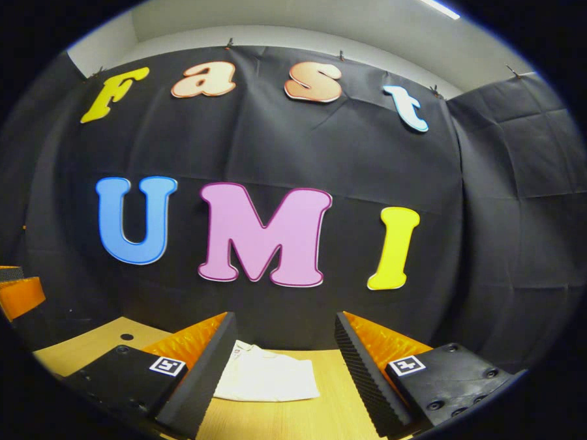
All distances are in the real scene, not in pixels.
Distance from point (357, 257) to point (252, 368)? Reply in plain English.
=> 49.8 centimeters or so.
Compute the depth of point (380, 220) in camera coordinates. Reply in plain English.
=> 58.9 centimeters.
Find the distance between point (224, 126) and the camera. Reply in plain English.
=> Point (224, 126) sits about 54.0 centimeters away.
Estimate the real-world distance between point (218, 113) and point (280, 354). Reply in plain English.
=> Best guess: 91.2 centimeters.
How far away does point (430, 333) sit from the point where this was shot? Reply in plain English.
=> Maybe 63.2 centimeters.
